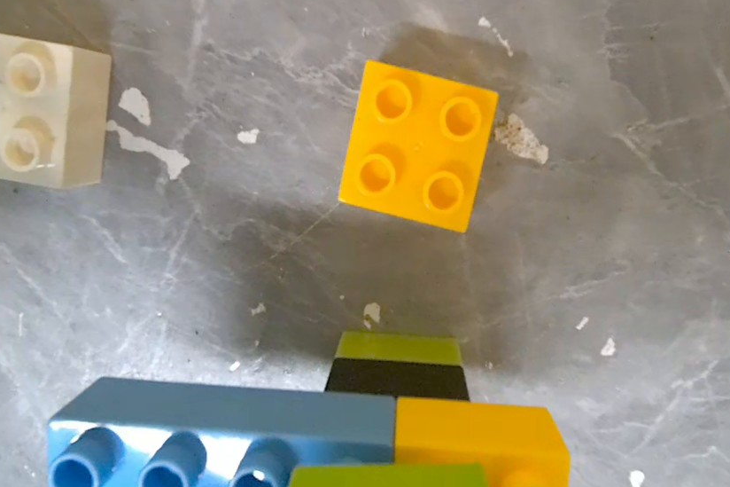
Horizontal centring check: should the blue brick at pixel 168,460 move left or right, with the camera held still? right
Considering the location of the blue brick at pixel 168,460, what displacement along the camera's left/right, up/down and forward/back would the yellow lego brick at pixel 423,120 need to reach it? (Unit: centimeters) left 5 centimeters, then down 6 centimeters, then back 3 centimeters
So the gripper opens to 6 centimeters. Is the yellow lego brick at pixel 423,120 narrow enough for it? (yes/no) yes
